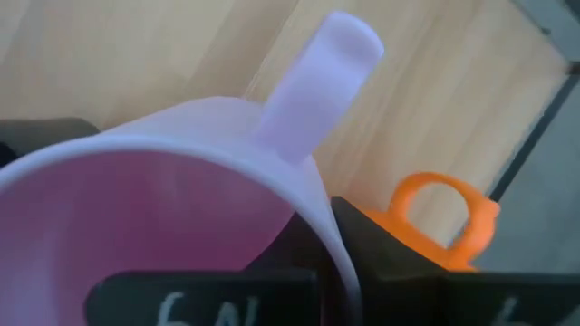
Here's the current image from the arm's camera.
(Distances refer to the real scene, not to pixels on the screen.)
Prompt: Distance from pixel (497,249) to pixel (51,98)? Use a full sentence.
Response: A straight line from pixel (51,98) to pixel (497,249) would be 79.2 inches long.

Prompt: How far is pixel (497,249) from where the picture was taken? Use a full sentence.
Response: Pixel (497,249) has a depth from the camera of 64.0 inches.

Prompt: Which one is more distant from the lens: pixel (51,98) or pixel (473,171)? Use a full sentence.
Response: Comparing pixel (51,98) with pixel (473,171), the object at greater depth is pixel (51,98).

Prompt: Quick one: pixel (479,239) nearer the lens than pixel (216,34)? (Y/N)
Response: Y.

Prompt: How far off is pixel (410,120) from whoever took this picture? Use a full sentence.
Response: Pixel (410,120) sits 7.3 inches from the camera.

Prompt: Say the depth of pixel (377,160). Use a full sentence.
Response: From the viewpoint of this photo, pixel (377,160) is 7.4 inches away.

